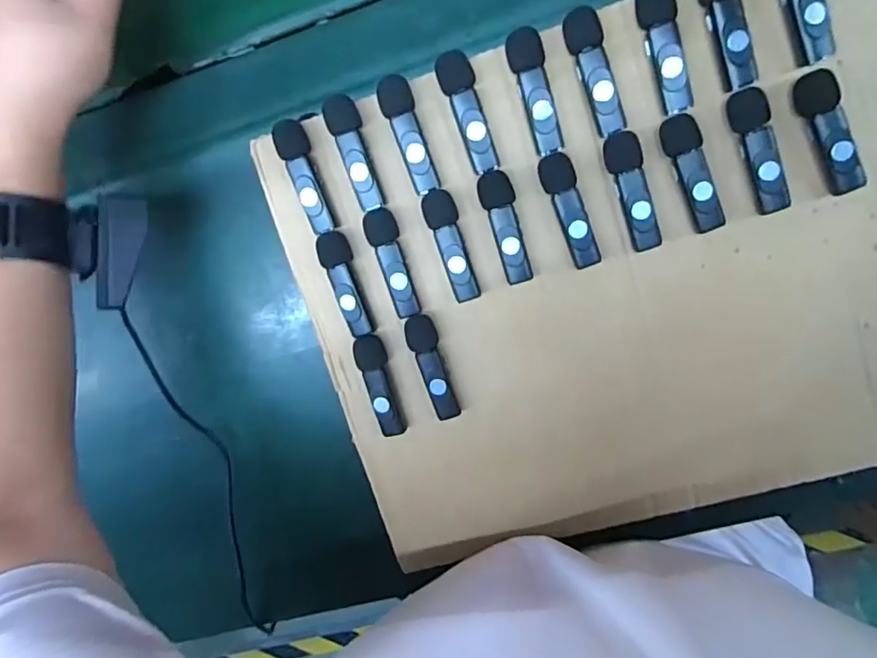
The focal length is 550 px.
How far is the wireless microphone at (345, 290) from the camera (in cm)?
33.4
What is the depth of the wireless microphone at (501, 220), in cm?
31.7
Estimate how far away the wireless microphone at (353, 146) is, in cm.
31.8
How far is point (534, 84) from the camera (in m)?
0.293
